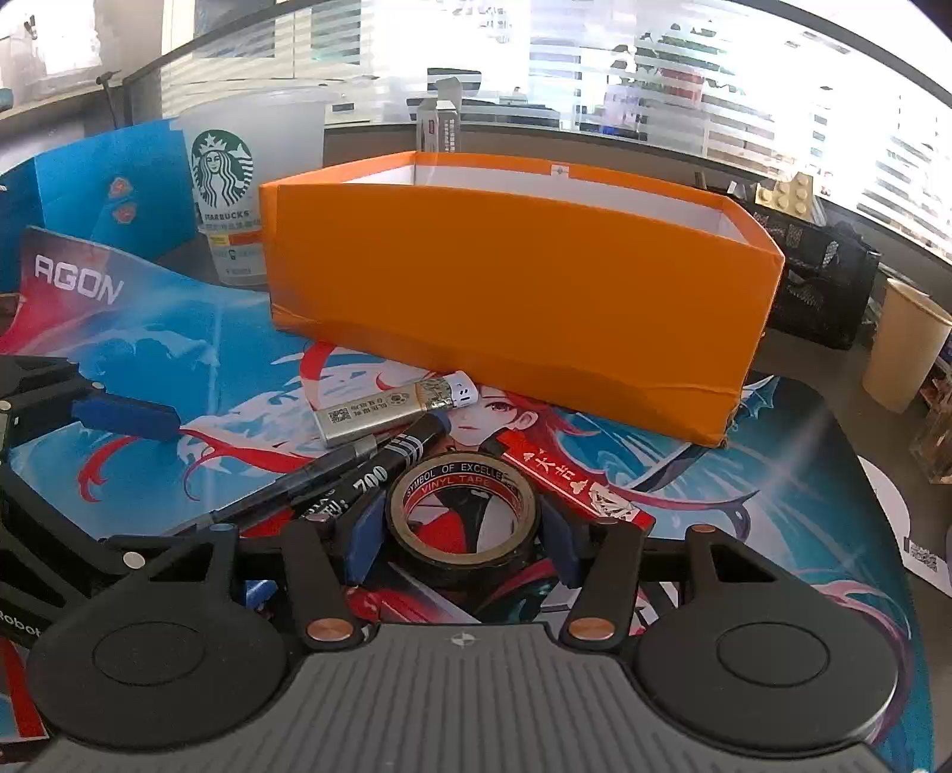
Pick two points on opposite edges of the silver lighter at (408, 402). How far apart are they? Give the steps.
Actual size: about 7.9 cm
Endpoints: (319, 429), (474, 384)
Apparent size = sqrt((474 - 319)^2 + (429 - 384)^2) = 161 px
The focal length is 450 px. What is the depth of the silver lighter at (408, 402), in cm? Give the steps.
Depth = focal length * actual size / apparent size = 450 * 7.9 / 161 = 22.1 cm
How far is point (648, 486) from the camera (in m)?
0.180
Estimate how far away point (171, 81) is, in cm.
54.3
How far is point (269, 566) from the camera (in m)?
0.083
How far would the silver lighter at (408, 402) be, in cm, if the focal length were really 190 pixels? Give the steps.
Depth = focal length * actual size / apparent size = 190 * 7.9 / 161 = 9.3 cm
